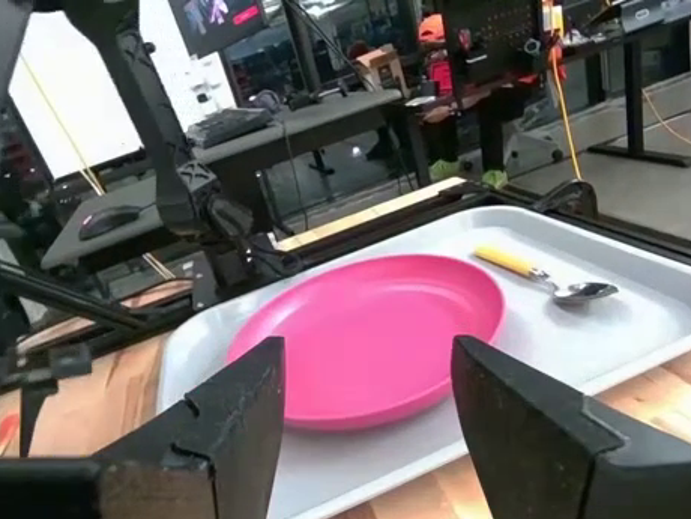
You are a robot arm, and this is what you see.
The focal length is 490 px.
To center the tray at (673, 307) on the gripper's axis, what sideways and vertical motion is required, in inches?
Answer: Right by 10.3 in, down by 4.1 in
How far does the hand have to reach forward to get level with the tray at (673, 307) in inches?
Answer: Approximately 9.9 in
